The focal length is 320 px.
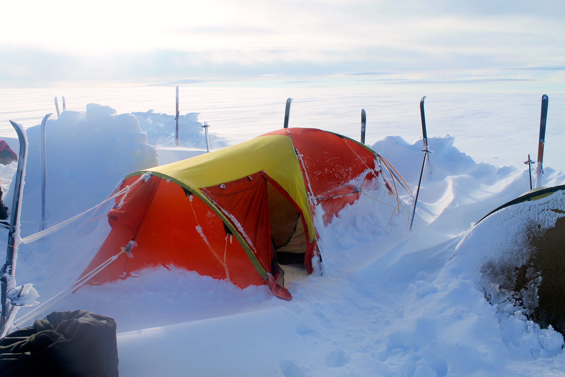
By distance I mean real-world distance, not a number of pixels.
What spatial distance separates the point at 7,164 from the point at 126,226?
360cm

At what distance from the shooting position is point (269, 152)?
4418 mm

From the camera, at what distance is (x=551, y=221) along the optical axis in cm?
286

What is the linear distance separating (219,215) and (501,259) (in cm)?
278

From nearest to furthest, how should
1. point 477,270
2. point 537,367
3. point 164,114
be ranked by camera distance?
point 537,367 < point 477,270 < point 164,114

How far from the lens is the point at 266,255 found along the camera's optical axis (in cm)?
386

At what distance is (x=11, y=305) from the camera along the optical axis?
8.14 feet

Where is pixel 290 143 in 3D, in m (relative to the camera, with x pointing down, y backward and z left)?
(-0.66, -4.77, -0.12)

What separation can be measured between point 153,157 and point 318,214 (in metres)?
3.92

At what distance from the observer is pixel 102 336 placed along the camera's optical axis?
6.70ft

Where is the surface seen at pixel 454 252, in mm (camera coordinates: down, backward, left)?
(671, -3420, -1816)

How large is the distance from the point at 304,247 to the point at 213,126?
15177 millimetres

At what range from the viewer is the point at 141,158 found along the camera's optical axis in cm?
645

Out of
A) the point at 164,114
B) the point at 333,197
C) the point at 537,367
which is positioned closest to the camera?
the point at 537,367

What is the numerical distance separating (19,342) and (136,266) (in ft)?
5.96

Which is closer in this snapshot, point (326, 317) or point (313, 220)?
point (326, 317)

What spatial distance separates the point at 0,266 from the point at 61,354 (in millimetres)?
2956

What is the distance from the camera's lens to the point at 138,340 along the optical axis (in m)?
2.55

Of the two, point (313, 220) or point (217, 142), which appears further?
point (217, 142)

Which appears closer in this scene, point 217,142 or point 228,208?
point 228,208

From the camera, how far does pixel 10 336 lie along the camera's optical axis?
2029 mm

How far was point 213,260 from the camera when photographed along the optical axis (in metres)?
3.75

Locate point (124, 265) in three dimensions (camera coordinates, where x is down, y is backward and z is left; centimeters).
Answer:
(88, -372, 182)
